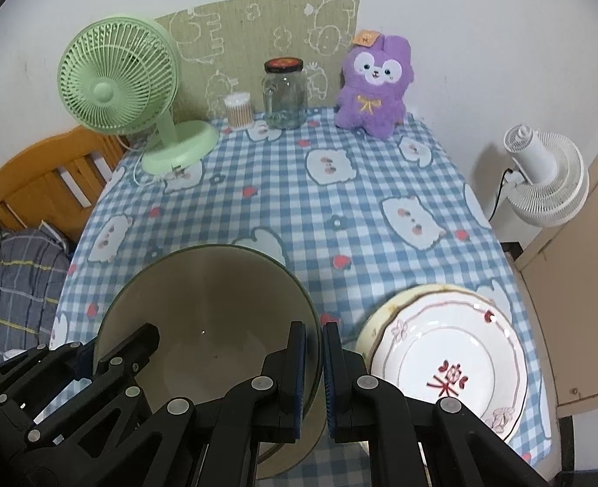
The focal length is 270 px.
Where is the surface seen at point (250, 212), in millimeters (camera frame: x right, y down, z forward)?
(-71, -45, 381)

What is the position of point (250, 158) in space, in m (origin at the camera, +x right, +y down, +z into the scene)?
(-0.087, -0.151, 0.456)

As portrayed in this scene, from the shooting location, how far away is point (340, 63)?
47.2 centimetres

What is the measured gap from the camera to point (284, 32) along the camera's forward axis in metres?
0.409

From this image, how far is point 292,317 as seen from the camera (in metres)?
0.136

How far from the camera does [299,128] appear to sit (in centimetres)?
51.0

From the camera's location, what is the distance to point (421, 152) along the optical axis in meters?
0.444

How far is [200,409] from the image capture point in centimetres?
6.9

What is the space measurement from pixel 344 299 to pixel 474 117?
645mm

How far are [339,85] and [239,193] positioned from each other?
0.344 m

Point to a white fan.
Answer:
(544,177)

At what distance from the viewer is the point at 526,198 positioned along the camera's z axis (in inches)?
20.04

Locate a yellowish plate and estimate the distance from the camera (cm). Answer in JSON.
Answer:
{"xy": [379, 316], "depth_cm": 24.2}

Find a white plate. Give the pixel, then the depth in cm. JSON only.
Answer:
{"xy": [453, 355], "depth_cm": 22.3}

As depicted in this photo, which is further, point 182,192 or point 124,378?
point 182,192

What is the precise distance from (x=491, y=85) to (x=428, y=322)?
0.653 meters

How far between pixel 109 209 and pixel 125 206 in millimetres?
43

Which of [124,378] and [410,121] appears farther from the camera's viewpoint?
[410,121]

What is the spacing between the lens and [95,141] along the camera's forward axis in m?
0.491
